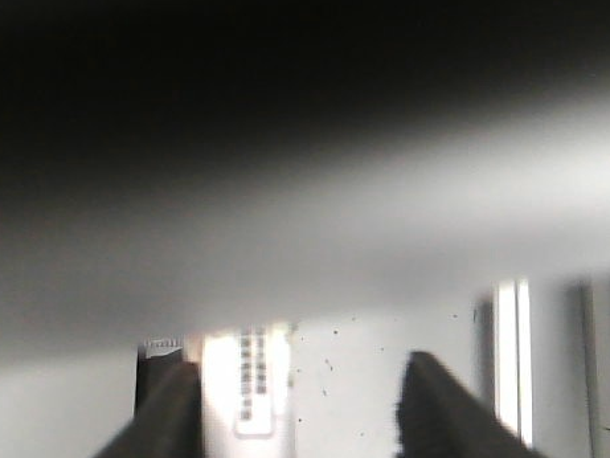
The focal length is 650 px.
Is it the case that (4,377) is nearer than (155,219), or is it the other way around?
(155,219)

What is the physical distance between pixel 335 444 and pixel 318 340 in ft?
0.551

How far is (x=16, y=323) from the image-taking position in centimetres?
7.6

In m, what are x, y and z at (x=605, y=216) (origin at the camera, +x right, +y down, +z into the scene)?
(0.045, -0.002, 0.097)

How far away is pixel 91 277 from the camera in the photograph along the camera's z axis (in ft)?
0.237

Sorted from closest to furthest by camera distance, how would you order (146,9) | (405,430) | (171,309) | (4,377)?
1. (146,9)
2. (171,309)
3. (405,430)
4. (4,377)

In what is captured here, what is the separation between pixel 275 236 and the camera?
0.073 metres

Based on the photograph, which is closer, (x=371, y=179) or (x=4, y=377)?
(x=371, y=179)

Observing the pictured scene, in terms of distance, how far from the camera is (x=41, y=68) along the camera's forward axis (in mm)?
57

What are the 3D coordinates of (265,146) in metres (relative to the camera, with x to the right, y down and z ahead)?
(-0.004, -0.008, 0.065)

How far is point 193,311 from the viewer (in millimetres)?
81

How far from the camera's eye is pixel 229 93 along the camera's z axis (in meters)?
0.061

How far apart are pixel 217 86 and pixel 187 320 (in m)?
0.035

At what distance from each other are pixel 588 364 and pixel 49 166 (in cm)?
112.2

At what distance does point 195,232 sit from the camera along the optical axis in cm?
7.1

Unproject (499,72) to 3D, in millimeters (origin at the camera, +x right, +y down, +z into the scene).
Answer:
(34, -27, 114)

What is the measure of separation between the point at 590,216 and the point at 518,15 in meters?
0.037

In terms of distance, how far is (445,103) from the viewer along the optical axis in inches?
3.14

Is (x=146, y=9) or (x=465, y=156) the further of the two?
(x=465, y=156)

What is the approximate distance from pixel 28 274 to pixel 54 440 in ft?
2.223

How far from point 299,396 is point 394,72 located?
1.053 metres

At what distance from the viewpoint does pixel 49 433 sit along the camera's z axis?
2.177ft

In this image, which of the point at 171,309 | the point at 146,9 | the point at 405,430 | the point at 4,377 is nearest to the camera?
the point at 146,9
